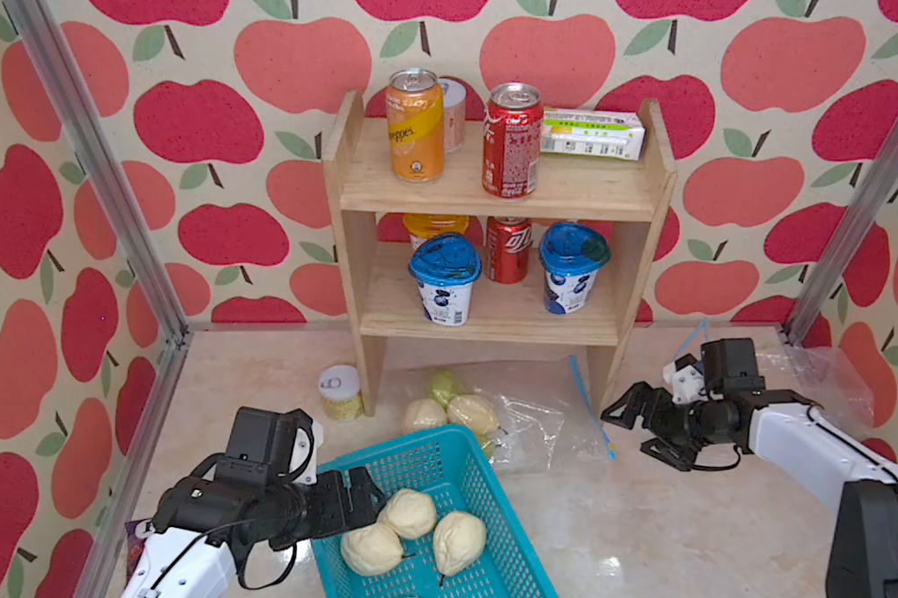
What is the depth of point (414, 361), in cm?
118.3
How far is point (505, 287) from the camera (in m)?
0.988
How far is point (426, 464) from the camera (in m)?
0.990
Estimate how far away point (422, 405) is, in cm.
101.6
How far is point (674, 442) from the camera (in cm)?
86.1
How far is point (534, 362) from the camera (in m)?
1.186
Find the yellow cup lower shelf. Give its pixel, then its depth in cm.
(419, 227), 93.2 cm
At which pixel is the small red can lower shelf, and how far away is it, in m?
(506, 241), 0.922 m
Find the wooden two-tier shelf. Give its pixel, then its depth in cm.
(511, 316), 95.5 cm
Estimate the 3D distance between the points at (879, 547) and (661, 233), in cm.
42.3
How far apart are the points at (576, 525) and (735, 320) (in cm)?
57.8
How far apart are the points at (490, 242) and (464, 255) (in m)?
0.069
